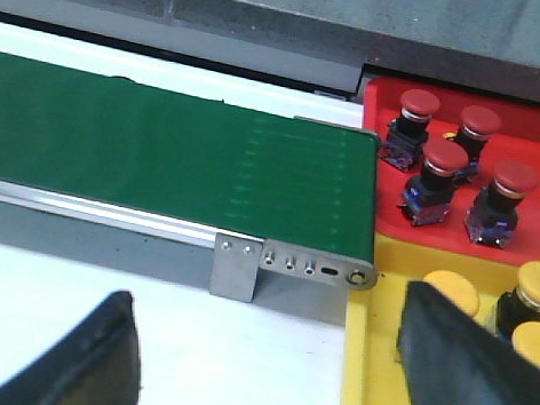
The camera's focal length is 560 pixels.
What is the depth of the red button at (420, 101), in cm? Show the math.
Real size ≈ 3.5 cm
Endpoints: (403, 93), (436, 110)
Size in the image = sqrt((436 - 403)^2 + (110 - 93)^2) = 37 px
Distance from the camera = focal length * real size / size in the image = 560 * 3.5 / 37 = 53.0 cm
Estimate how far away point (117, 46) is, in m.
0.678
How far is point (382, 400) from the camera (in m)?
0.384
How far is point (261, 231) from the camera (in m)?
0.390
